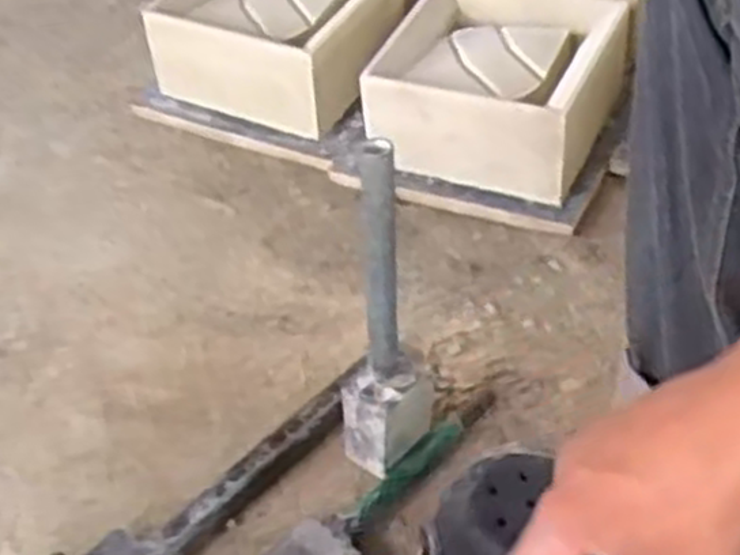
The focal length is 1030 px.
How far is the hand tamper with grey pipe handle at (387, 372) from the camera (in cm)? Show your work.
Endpoints: (383, 141), (383, 480)
Actual size ≈ 22.8 cm
Size in the image = 480 − 141 = 339 px
Distance = focal length × actual size ÷ size in the image = 1030 × 22.8 ÷ 339 = 69.3 cm
